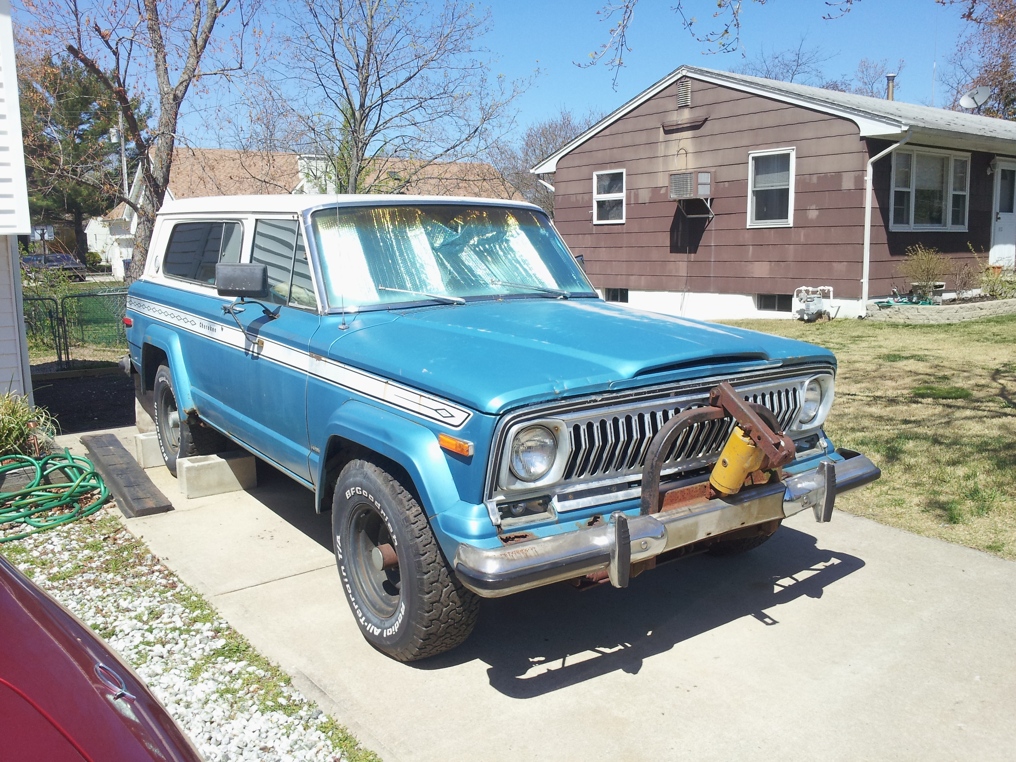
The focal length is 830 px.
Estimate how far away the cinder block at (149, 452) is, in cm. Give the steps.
Endpoints: (145, 432), (150, 467)
True size ≈ 28.4 cm
Apparent size = √((150 − 145)² + (467 − 432)²) = 35 px
Depth = focal length × true size ÷ apparent size = 830 × 28.4 ÷ 35 = 673.5 cm
